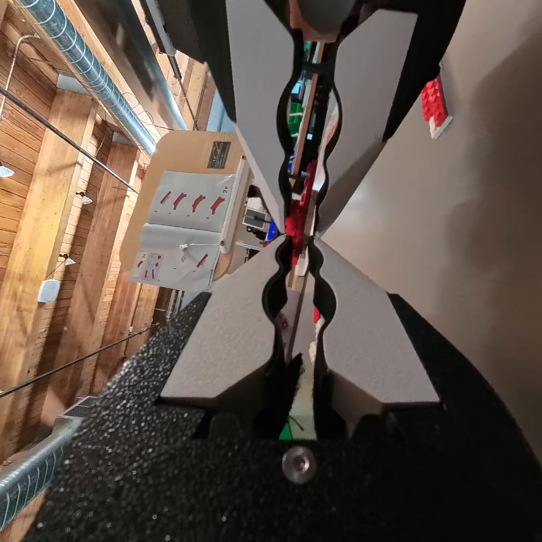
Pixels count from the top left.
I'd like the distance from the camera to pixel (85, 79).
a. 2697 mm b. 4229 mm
a.

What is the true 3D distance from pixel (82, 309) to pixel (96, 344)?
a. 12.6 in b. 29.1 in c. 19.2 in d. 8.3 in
b.

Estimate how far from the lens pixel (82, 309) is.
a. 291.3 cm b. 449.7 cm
b.

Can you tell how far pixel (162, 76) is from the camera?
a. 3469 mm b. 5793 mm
a.

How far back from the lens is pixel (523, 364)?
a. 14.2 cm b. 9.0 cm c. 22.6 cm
b.

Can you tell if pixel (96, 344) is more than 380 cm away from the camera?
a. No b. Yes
b.

